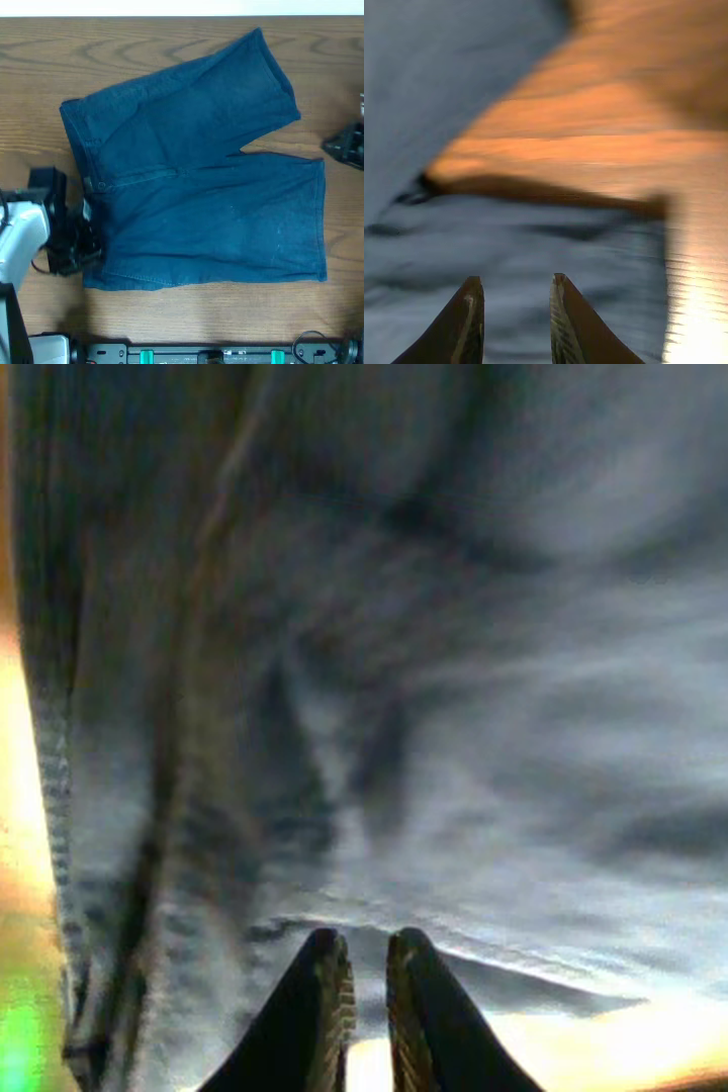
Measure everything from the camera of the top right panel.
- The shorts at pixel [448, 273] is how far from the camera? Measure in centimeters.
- 24.6 cm or so.
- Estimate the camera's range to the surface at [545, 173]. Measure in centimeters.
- It's about 19.9 cm away.
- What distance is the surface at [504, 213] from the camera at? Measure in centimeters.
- Estimated at 21.6 cm.
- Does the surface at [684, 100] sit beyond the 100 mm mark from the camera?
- Yes
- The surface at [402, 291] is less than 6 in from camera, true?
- No
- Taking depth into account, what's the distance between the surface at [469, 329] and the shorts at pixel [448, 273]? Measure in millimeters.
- roughly 191 mm
